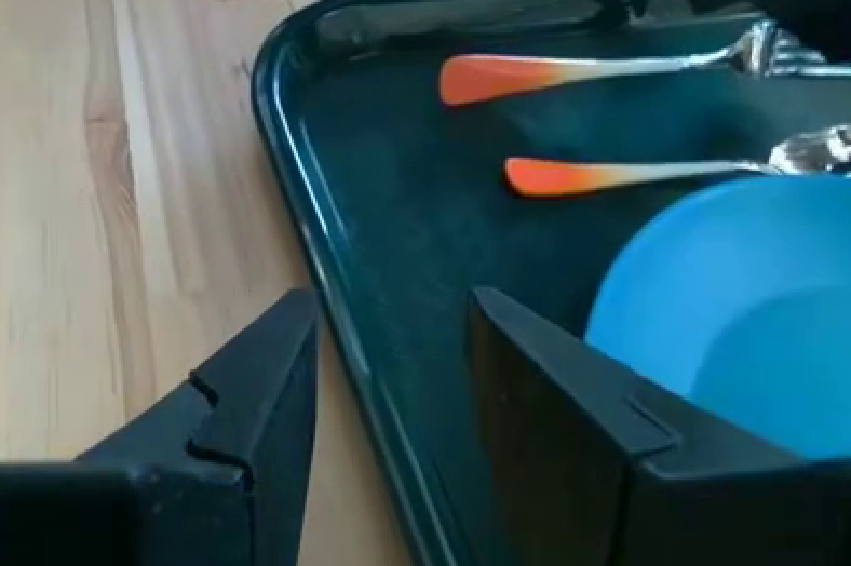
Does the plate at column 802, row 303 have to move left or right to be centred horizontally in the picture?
left
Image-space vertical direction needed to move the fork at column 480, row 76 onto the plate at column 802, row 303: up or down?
down
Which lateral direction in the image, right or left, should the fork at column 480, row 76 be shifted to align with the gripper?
left
